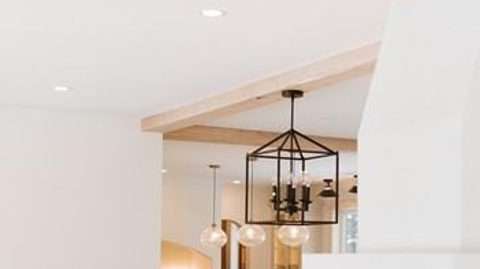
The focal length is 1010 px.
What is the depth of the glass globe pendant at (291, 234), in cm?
737.1
